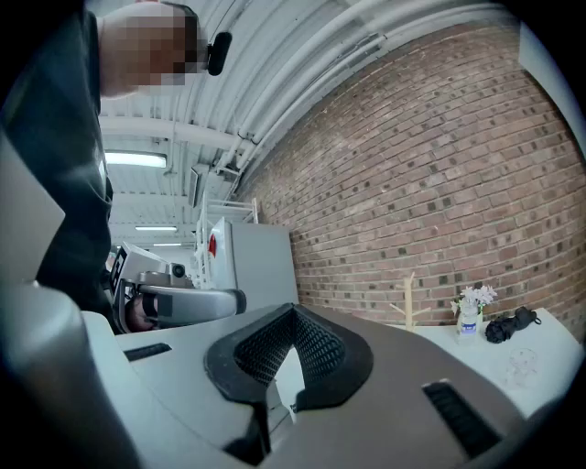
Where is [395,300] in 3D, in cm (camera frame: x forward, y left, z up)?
(61.0, -54.5, -35.5)

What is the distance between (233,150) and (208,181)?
2.704 ft

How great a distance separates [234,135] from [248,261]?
1631 millimetres

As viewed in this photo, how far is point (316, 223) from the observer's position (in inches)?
40.78

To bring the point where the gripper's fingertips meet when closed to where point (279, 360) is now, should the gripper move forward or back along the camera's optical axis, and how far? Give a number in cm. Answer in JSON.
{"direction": "back", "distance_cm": 2.3}

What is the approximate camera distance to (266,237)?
101.1 centimetres

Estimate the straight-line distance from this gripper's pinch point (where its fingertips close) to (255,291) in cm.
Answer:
84.0

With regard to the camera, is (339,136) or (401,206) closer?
(401,206)

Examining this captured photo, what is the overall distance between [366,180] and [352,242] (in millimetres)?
383

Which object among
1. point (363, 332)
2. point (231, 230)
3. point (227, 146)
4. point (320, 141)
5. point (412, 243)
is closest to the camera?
point (363, 332)

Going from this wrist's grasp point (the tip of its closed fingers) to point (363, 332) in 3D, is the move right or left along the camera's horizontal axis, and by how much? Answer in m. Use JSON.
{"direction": "right", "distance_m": 0.046}

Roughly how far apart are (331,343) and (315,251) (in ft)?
3.243

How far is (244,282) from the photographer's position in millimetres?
813

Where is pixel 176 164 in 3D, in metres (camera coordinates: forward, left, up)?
(1.673, 1.864, 1.121)

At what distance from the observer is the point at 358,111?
2.376ft

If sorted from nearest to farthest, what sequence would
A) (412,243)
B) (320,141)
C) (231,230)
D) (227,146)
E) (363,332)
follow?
(363,332), (412,243), (231,230), (320,141), (227,146)

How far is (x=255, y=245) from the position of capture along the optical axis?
0.931m

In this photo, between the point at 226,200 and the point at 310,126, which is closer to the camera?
the point at 310,126

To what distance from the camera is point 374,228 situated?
2.348ft

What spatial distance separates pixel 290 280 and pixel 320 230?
1.493ft

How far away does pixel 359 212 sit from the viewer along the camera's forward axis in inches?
30.85

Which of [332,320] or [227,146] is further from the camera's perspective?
[227,146]

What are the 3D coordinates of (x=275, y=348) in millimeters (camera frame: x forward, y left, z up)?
(81, 13, -80)

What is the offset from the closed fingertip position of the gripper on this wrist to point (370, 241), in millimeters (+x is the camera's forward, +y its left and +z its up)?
(629, -445, 17)

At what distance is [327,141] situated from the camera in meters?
0.940

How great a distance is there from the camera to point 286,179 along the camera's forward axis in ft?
4.296

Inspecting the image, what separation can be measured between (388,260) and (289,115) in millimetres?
1529
